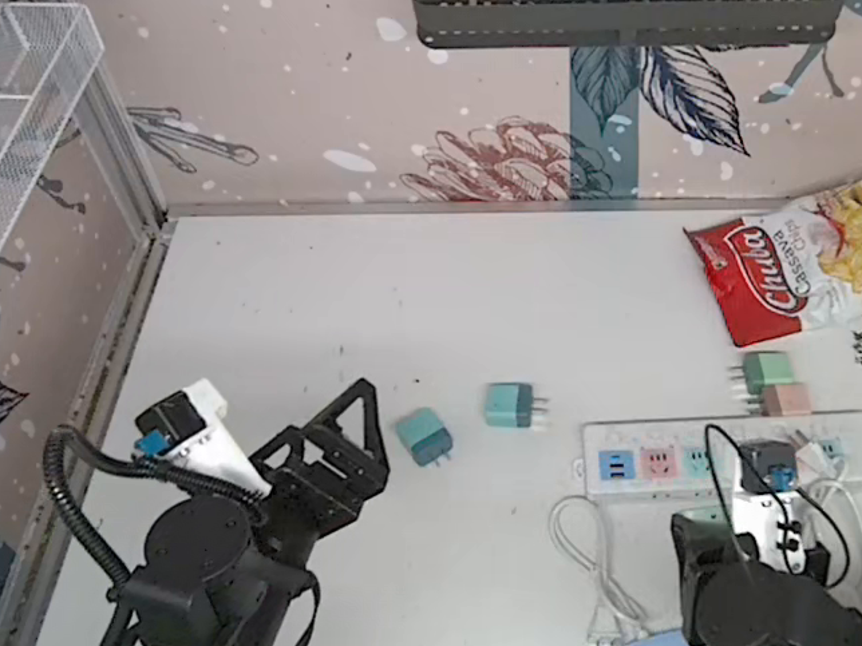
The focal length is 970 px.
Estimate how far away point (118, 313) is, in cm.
120.1
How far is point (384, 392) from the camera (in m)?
1.063
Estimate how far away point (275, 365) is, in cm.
108.2
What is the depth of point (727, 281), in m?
1.124
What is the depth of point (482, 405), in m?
1.040
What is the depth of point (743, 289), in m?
1.110
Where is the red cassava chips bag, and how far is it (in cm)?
(834, 254), 110.5 cm
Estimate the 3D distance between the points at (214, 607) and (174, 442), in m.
0.128
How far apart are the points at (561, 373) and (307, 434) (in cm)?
46.3
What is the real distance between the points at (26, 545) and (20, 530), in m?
0.019
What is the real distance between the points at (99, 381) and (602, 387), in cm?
58.9
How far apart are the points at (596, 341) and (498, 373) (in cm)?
11.8
